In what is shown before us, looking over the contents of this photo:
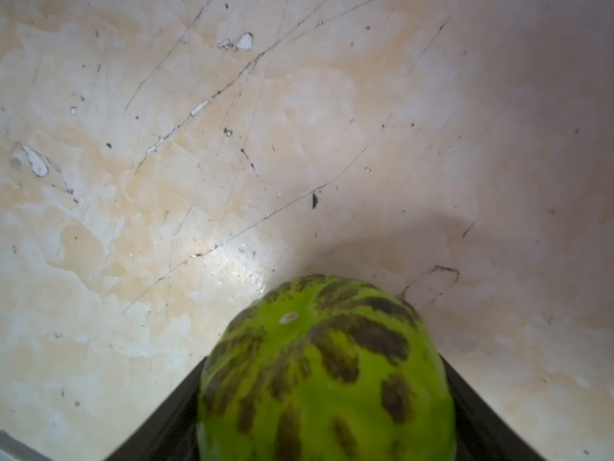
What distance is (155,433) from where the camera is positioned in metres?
0.07

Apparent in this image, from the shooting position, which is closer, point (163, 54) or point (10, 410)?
point (163, 54)

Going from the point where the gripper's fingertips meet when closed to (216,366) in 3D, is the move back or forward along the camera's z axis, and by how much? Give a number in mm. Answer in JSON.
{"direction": "back", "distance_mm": 25}

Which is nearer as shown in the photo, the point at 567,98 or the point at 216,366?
the point at 216,366

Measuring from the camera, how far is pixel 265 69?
11.2 centimetres

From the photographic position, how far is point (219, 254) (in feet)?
0.42

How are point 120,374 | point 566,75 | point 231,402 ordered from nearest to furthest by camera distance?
1. point 231,402
2. point 566,75
3. point 120,374

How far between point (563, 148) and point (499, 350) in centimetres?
8.6

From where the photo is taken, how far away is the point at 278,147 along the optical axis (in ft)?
0.38

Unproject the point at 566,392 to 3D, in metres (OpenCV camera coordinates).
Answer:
(0.120, 0.070, 0.116)

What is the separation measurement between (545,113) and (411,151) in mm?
54

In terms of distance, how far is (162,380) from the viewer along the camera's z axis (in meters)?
0.14

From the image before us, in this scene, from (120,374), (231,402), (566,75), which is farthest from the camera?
(120,374)

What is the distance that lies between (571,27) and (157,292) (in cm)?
21.1

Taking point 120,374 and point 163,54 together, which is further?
point 120,374

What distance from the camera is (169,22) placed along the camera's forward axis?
115 millimetres

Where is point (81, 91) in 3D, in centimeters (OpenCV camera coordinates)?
(-10.7, -6.1, 12.4)

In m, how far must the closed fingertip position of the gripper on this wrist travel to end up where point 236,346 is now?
0.04

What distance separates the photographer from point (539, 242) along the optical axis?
4.26 inches

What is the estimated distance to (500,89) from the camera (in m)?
0.10

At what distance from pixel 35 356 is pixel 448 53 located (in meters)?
0.25

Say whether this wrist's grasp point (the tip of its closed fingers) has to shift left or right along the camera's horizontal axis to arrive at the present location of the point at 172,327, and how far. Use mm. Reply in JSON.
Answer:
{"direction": "left", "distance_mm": 73}

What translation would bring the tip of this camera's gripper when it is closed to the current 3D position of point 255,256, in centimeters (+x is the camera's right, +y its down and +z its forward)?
(-2.8, -3.8, 3.0)

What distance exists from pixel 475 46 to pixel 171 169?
0.461 feet

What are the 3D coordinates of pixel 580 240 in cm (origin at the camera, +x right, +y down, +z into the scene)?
(11.7, 0.4, 10.6)

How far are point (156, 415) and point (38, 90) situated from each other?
0.15 meters

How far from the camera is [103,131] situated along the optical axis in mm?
126
